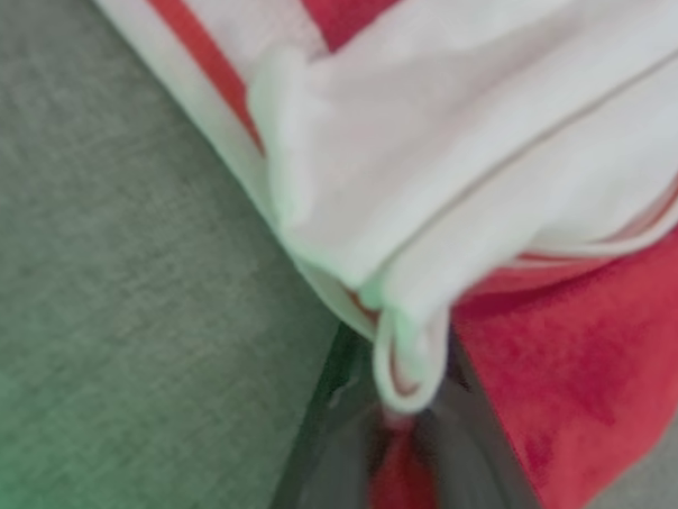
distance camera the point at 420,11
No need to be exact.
9 cm

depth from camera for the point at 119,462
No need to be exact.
8 cm

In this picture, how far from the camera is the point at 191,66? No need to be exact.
8 cm

